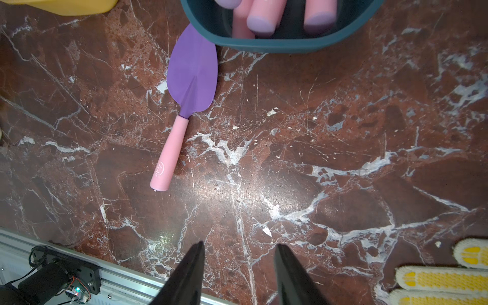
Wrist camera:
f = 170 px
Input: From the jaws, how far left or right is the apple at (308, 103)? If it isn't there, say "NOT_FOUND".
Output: NOT_FOUND
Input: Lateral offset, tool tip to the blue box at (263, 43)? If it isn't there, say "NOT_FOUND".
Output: right 0.019 m
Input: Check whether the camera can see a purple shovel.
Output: yes
